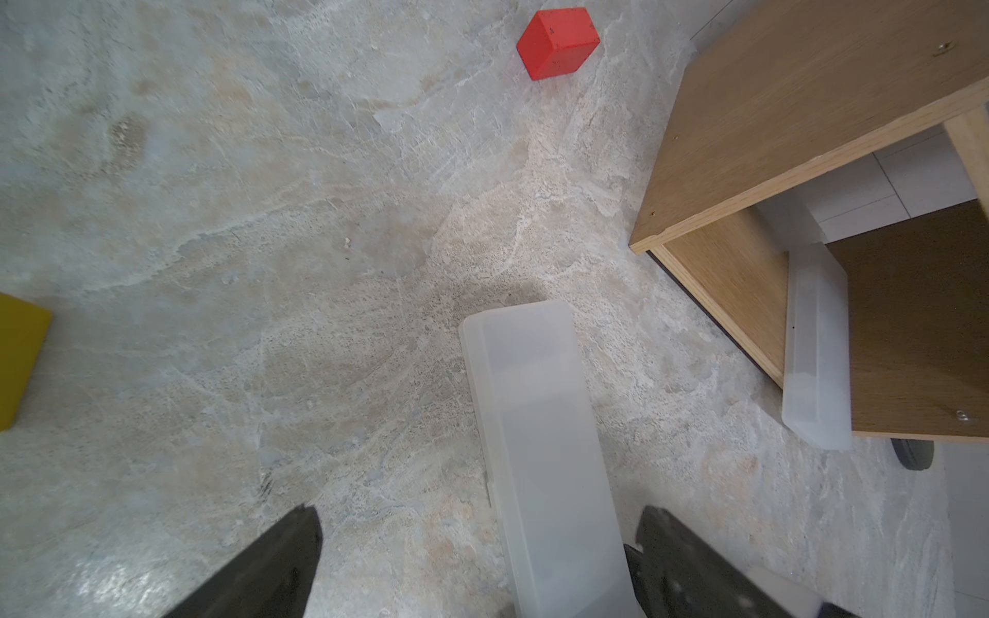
The distance from the fingertips to the red block @ x=558, y=41 is 287 millimetres.
